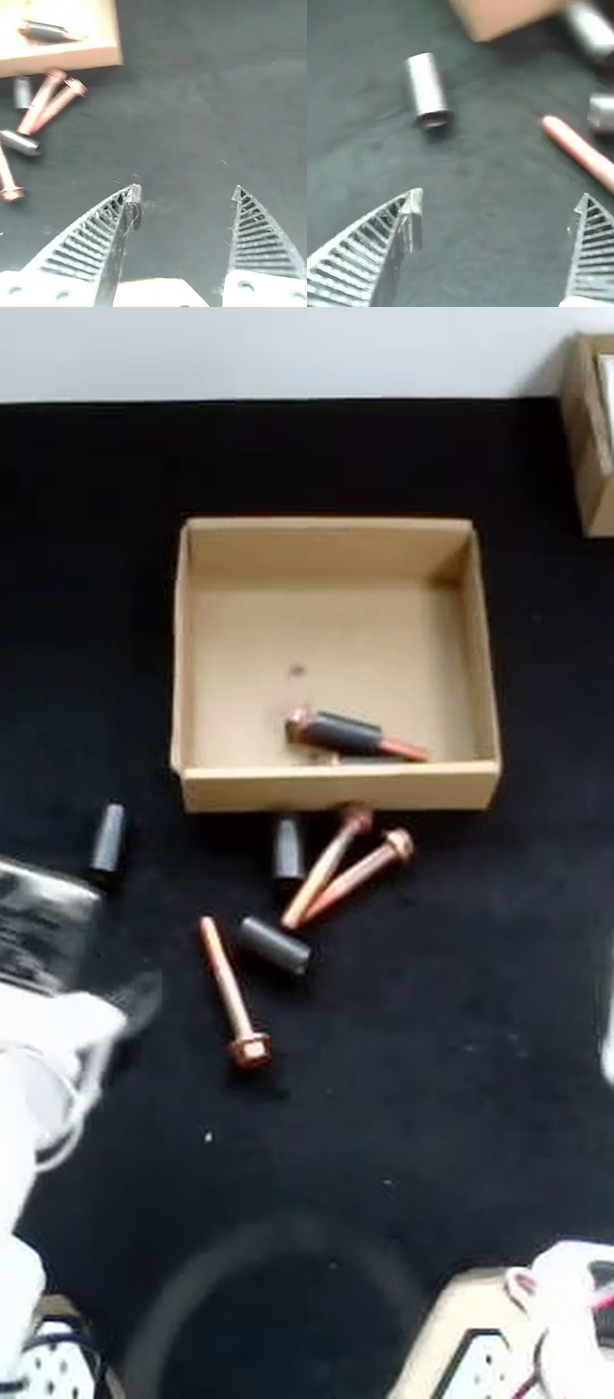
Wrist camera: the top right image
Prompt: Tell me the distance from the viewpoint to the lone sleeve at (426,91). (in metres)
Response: 0.195 metres

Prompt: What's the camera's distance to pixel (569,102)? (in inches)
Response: 7.6 inches

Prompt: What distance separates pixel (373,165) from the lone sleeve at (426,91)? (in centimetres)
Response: 4.6 centimetres

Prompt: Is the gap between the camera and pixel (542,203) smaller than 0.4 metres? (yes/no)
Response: yes

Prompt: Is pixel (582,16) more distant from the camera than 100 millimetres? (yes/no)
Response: yes

